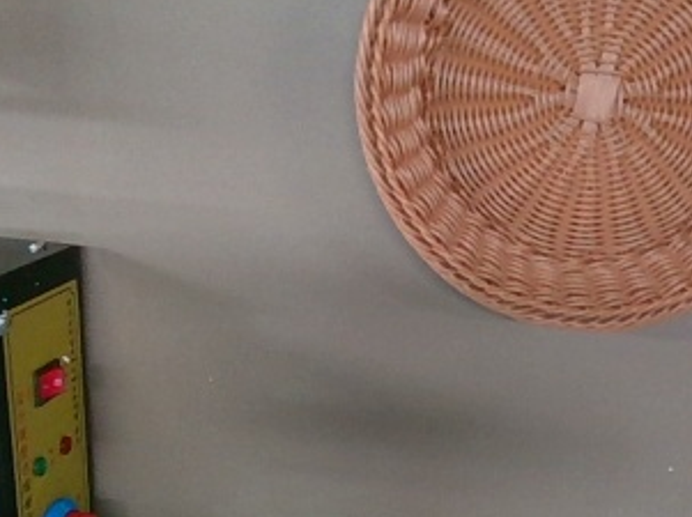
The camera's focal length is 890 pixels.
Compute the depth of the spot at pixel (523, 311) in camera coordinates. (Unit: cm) 56.2 centimetres or so.
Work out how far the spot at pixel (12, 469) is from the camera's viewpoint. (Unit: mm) Looks like 598 millimetres.
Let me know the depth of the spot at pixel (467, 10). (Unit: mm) 579 millimetres or so.
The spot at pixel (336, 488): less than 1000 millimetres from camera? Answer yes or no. yes
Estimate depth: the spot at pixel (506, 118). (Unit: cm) The camera is 58.6 centimetres from the spot at pixel (506, 118).
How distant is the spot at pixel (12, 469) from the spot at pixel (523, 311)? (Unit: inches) They're about 13.5 inches apart.
